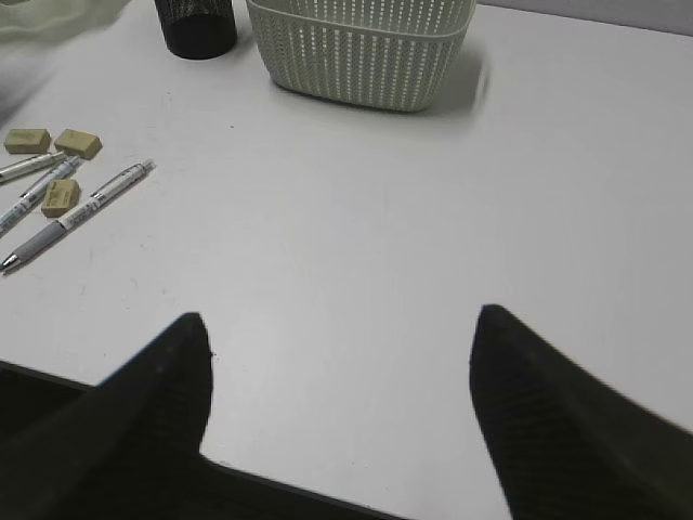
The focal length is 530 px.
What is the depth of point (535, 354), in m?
0.095
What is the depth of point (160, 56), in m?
0.565
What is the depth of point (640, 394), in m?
0.343
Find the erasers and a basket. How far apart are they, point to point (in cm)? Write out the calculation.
Erasers: at (27, 140), depth ≈ 46.7 cm
Basket: at (357, 50), depth ≈ 45.9 cm
Gap in the image plane ≈ 29.7 cm
Depth gap = 46.7 - 45.9 = 0.8 cm
Total distance = √(gap in the image plane² + depth gap²) = √(29.7² + 0.8²) = 29.7 cm
